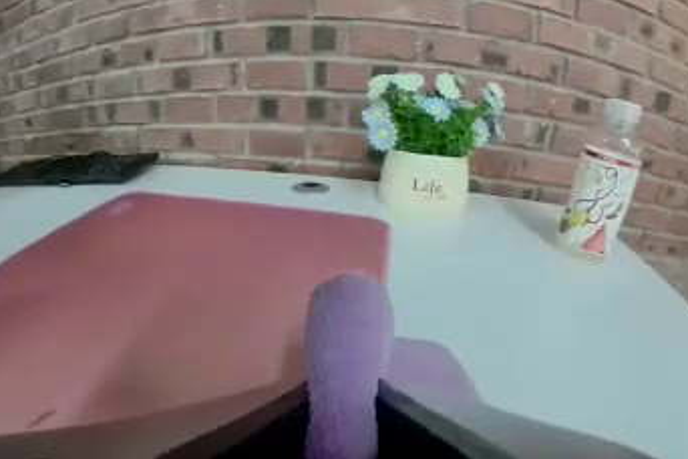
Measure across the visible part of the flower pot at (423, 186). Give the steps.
Physical size ≈ 11.6 cm
Opposite edges: (381, 179), (467, 189)
Size in pixels = √((467 − 381)² + (189 − 179)²) = 87 px
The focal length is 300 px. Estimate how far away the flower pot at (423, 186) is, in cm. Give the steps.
Depth = focal length × physical size / size in pixels = 300 × 11.6 / 87 = 40.0 cm
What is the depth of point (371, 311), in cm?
10.2
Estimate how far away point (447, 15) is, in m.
0.409
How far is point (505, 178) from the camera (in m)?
0.511
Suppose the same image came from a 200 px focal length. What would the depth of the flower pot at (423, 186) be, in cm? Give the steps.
Depth = focal length × physical size / size in pixels = 200 × 11.6 / 87 = 26.7 cm
